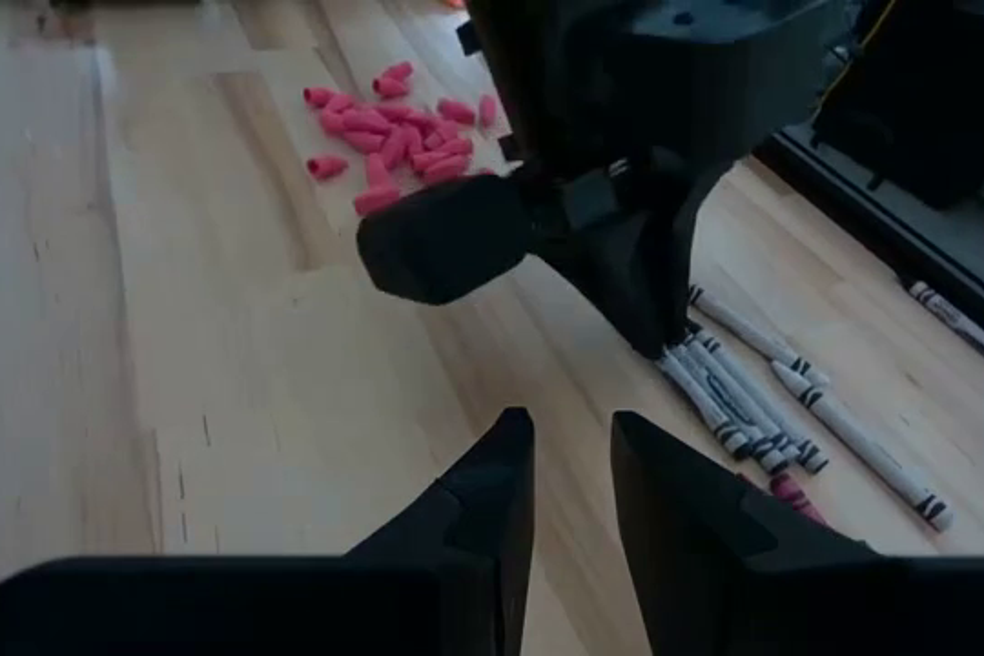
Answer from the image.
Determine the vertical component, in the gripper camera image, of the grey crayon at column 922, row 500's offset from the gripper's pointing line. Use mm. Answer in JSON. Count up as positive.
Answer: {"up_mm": -87}
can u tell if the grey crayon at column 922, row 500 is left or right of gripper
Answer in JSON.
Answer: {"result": "right"}
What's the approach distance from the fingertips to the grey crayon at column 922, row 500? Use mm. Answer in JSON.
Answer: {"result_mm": 98}
